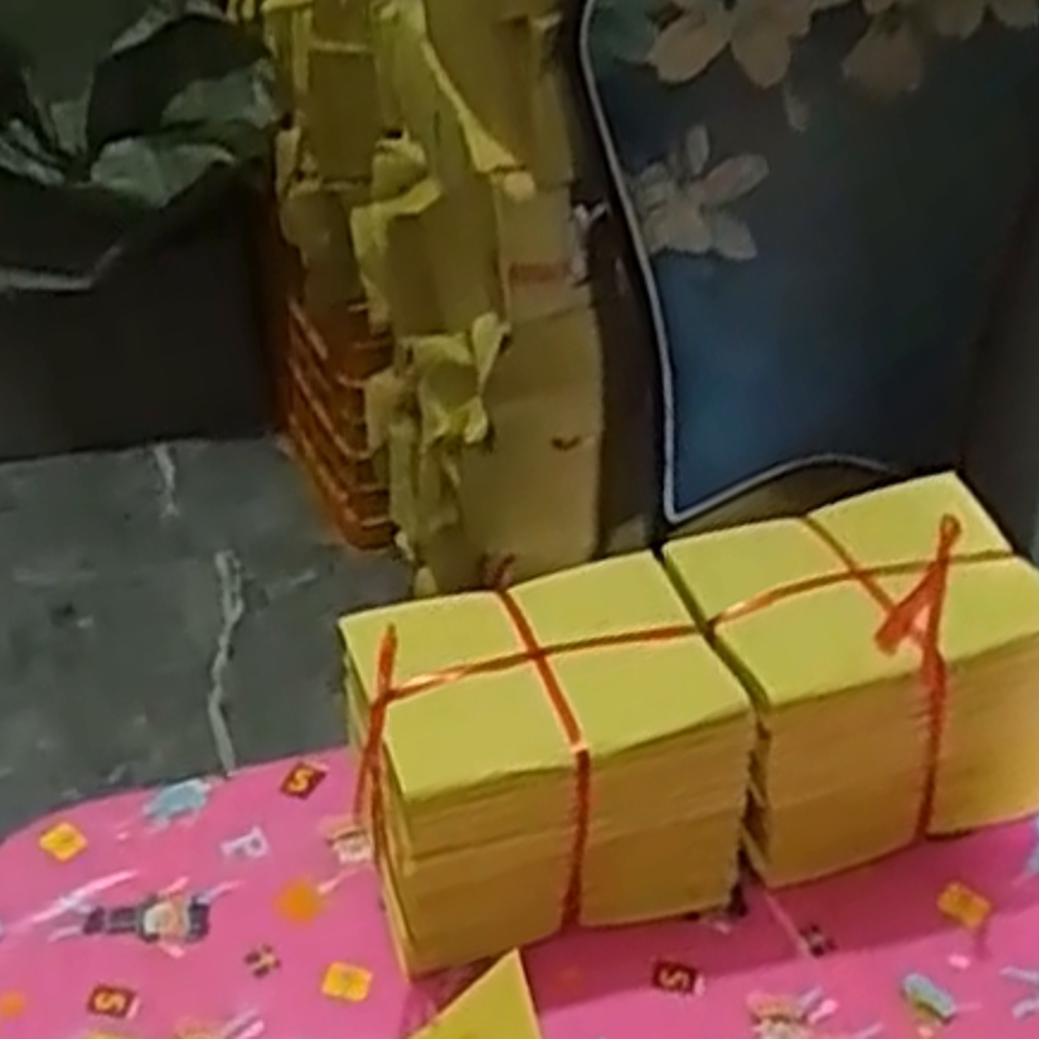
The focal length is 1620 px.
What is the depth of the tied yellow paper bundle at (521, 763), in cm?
77.8
